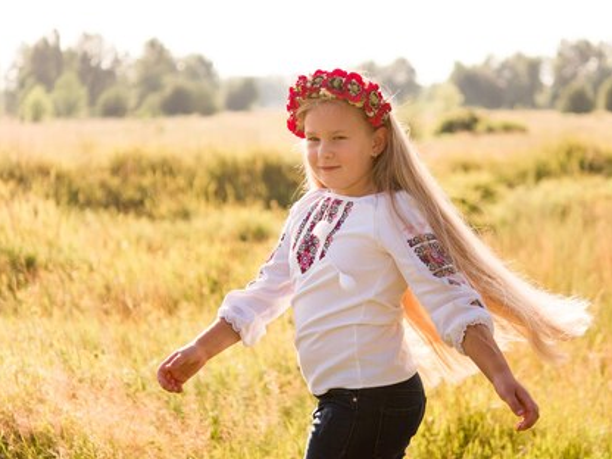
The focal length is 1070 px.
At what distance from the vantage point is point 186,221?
1235 cm

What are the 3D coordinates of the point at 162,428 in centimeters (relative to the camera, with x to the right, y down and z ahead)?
(-60, 83, 447)

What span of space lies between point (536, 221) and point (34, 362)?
6.82 metres

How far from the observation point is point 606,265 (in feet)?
27.1

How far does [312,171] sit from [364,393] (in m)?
0.73

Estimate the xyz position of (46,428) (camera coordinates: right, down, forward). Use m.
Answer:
(-1.03, 0.79, 4.27)

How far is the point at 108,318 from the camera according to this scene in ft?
21.2

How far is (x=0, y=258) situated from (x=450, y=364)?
16.5 ft

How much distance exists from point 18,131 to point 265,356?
991cm

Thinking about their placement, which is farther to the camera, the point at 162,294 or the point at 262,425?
the point at 162,294

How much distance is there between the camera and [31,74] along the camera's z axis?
49913mm

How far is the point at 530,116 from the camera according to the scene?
45489mm

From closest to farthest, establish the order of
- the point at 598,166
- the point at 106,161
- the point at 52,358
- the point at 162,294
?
the point at 52,358
the point at 162,294
the point at 106,161
the point at 598,166

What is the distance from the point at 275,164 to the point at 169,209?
3.48 metres

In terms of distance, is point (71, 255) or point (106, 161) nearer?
point (71, 255)

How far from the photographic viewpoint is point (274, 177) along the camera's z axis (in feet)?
51.1

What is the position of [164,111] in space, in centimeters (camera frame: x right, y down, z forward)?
(-768, -641, 5792)

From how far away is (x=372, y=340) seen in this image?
292 centimetres

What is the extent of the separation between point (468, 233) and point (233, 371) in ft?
7.90

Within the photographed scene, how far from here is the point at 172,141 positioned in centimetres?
1646

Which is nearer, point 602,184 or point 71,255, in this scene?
point 71,255

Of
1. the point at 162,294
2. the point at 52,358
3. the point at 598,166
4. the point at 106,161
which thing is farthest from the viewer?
the point at 598,166

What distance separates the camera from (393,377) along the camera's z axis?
290 cm
